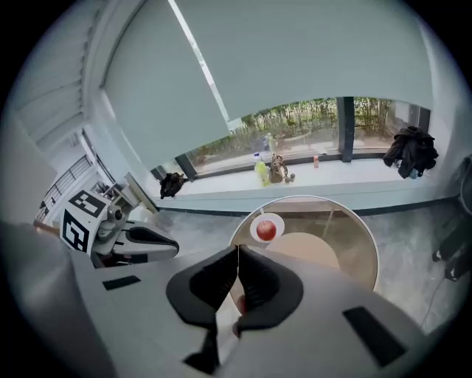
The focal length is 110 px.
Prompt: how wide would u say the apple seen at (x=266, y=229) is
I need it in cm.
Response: 7.7 centimetres

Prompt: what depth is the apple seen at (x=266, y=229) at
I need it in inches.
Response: 16.5 inches

